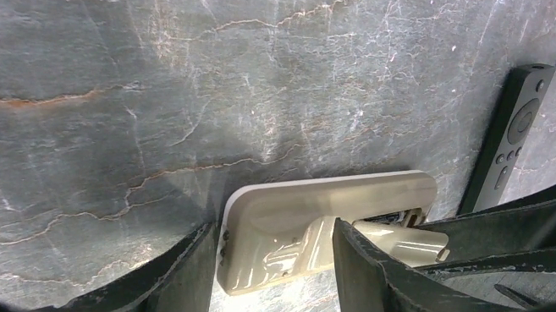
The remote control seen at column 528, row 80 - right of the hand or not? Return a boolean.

True

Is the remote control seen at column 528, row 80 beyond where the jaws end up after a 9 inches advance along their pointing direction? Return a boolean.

False

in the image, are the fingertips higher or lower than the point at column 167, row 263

Higher

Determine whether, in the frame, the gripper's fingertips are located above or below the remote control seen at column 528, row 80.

Below

